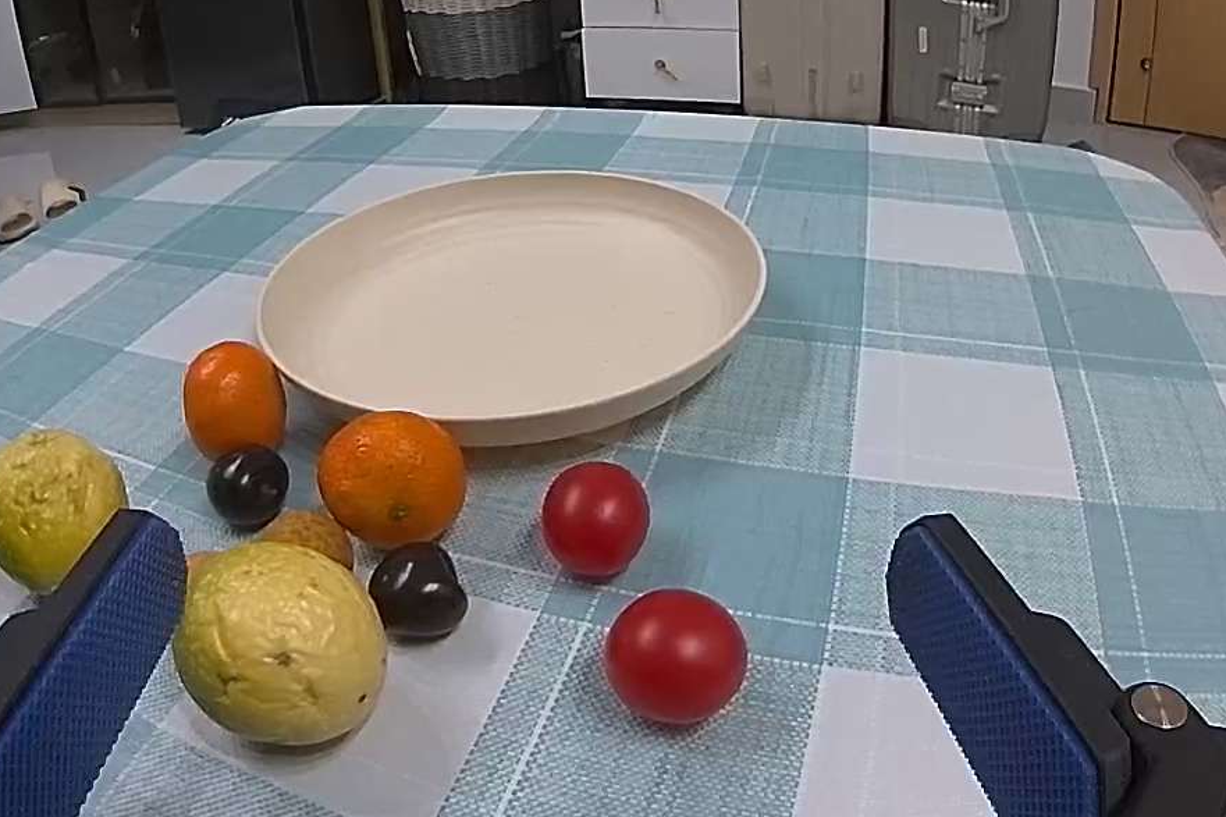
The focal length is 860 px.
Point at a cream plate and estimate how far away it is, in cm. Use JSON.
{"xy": [515, 308], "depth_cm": 35.0}
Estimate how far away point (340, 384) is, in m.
0.310
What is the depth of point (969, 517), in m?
0.223
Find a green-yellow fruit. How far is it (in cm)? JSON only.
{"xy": [276, 647], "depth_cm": 15.7}
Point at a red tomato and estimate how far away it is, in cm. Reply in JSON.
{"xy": [671, 647], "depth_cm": 16.8}
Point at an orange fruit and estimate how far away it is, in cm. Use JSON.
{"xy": [393, 471], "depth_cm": 21.8}
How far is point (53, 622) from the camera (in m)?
0.076
